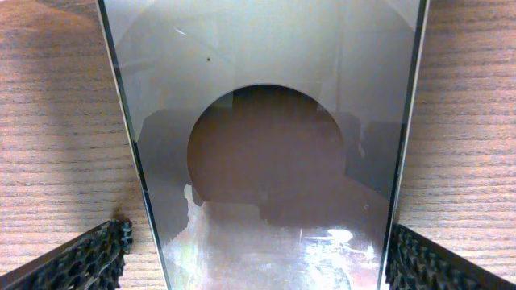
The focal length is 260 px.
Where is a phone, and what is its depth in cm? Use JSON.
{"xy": [266, 84], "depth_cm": 7.1}
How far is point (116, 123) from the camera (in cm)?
8.3
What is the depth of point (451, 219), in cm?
9.4
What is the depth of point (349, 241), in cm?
8.9
